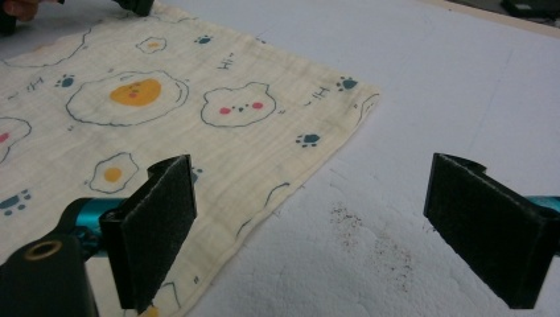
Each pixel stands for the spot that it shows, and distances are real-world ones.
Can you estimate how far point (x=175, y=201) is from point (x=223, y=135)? Straight line: 11.4 cm.
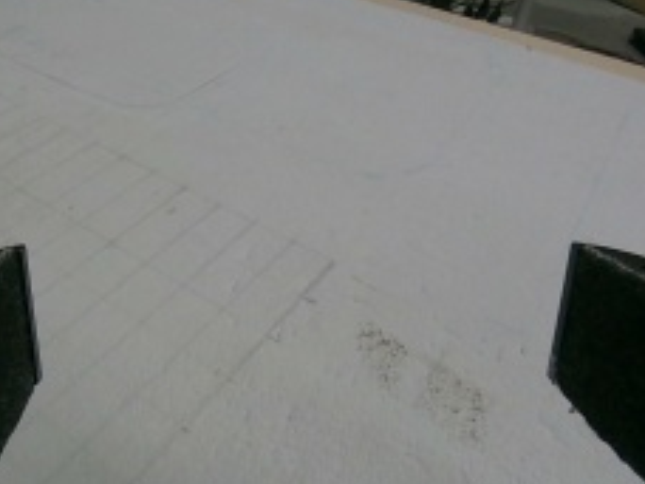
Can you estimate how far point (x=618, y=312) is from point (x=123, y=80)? Straight line: 31.9 cm.
